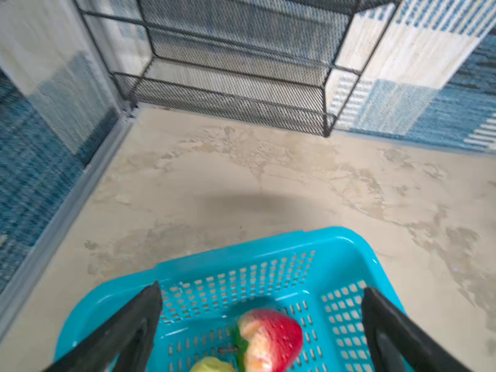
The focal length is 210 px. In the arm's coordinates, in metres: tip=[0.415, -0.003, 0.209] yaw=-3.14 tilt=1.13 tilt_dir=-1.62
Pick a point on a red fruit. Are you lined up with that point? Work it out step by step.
Red fruit: pixel (271, 332)
Going straight down, the gripper lands at: (243, 329)
Offset right in the image: about 0.027 m
Offset up in the image: about -0.003 m
Image right, in the arm's axes = (cos(yaw), sin(yaw)) = (cos(-3.14), sin(-3.14)) = (-1.000, -0.002)
Image up, in the arm's axes = (-sin(yaw), cos(yaw)) = (0.002, -1.000)
Move = offset right * image right + offset up * image up = 0.027 * (-1.000, -0.002) + (-0.003) * (0.002, -1.000) = (-0.027, 0.003) m
Target = tip + move = (0.415, -0.003) + (-0.027, 0.003) = (0.388, 0.000) m
Length of the move = sqrt((-0.027)^2 + 0.003^2) = 0.027 m
Lined up (within 0.02 m)? 0.027 >= 0.02, so no
